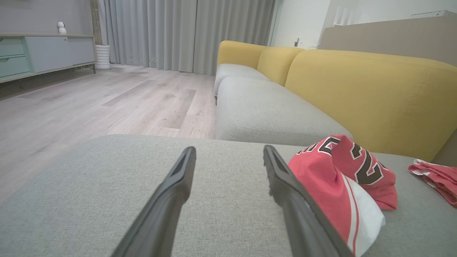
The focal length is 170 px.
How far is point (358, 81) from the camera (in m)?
0.80
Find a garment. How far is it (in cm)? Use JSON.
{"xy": [348, 181], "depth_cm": 23.8}
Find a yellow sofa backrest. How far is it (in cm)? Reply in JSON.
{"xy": [386, 94], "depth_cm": 65.9}
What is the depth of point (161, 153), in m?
0.37
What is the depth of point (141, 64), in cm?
345.4
